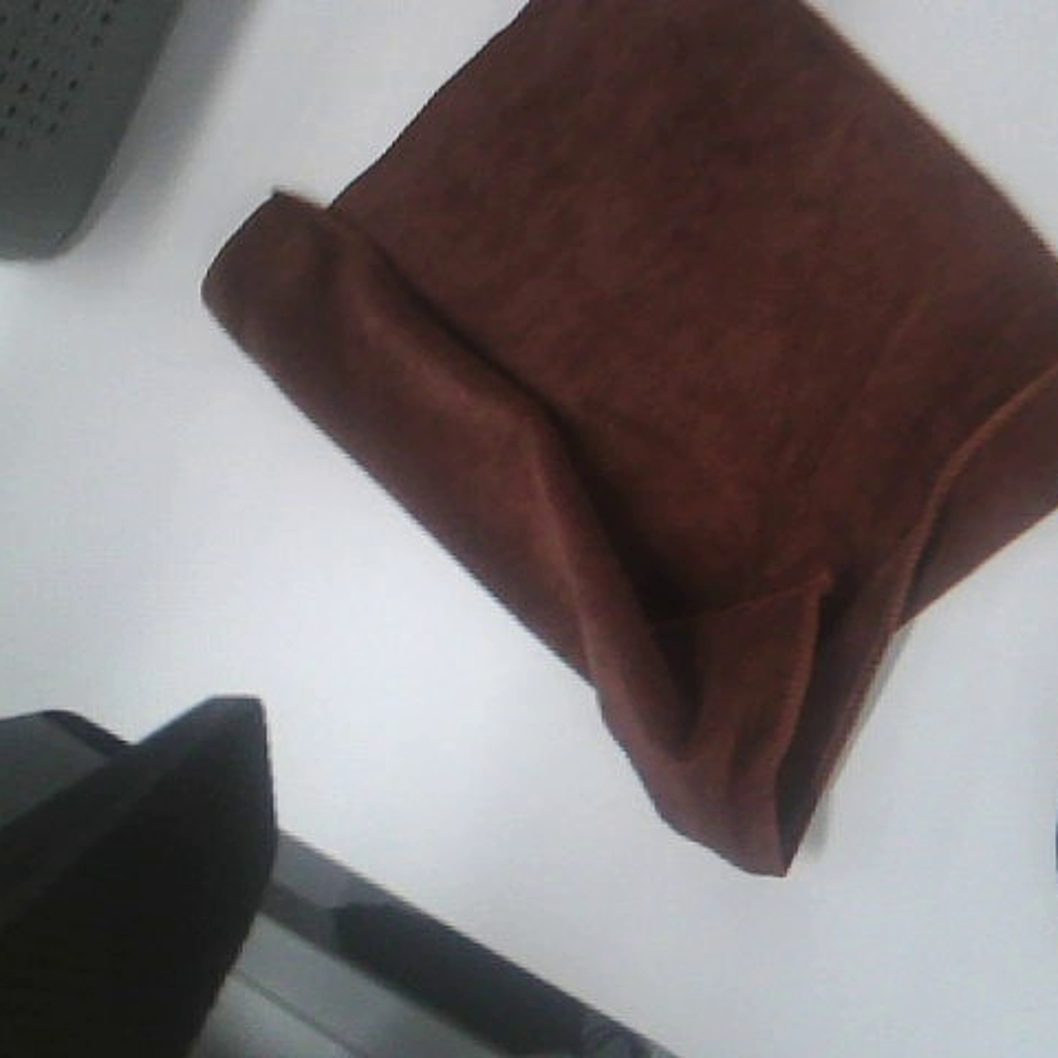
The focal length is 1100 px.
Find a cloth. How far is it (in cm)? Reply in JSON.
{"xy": [671, 318], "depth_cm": 39.0}
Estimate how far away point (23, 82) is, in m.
0.423
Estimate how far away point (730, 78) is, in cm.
38.6
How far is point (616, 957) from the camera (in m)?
0.395
